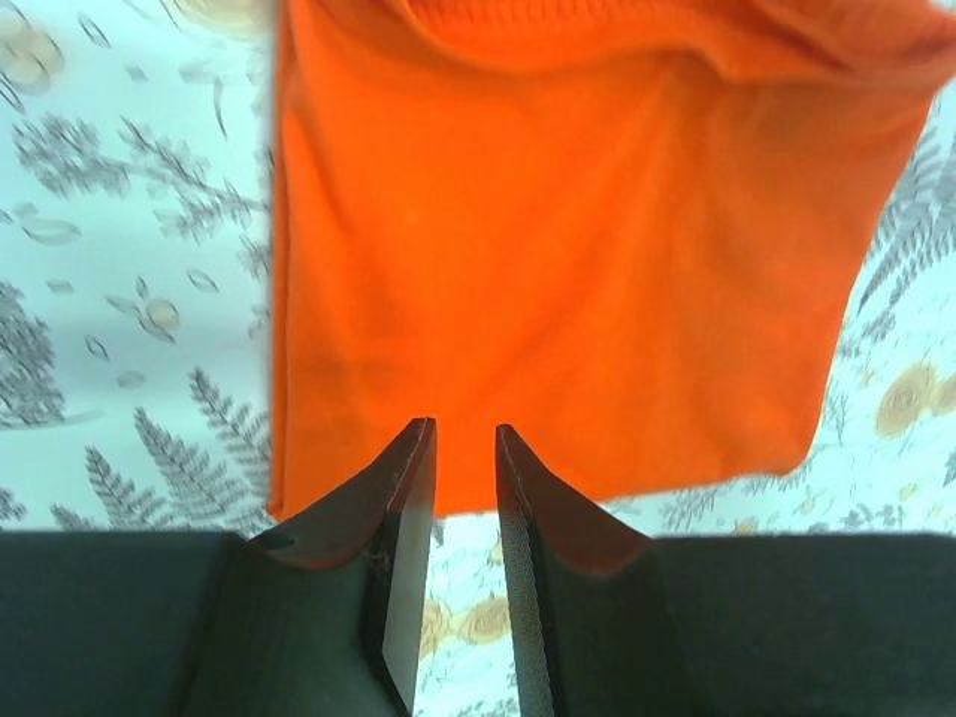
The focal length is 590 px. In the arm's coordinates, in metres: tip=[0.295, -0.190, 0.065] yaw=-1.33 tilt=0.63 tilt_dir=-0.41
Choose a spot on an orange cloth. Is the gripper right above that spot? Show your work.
Orange cloth: at (578, 223)
Where the gripper would land: (406, 371)
Gap right in the image ≈ 0.059 m
Gap up in the image ≈ 0.043 m
Image right, in the arm's axes = (cos(yaw), sin(yaw)) = (cos(-1.33), sin(-1.33)) = (0.238, -0.971)
Image up, in the arm's axes = (-sin(yaw), cos(yaw)) = (0.971, 0.238)
Move = gap right * image right + gap up * image up = 0.059 * (0.238, -0.971) + 0.043 * (0.971, 0.238) = (0.056, -0.047) m
New position = tip + move = (0.295, -0.190) + (0.056, -0.047) = (0.351, -0.237) m
Length of the move = sqrt(0.056^2 + (-0.047)^2) = 0.073 m
Lined up (within 0.02 m)? 0.073 >= 0.02, so no
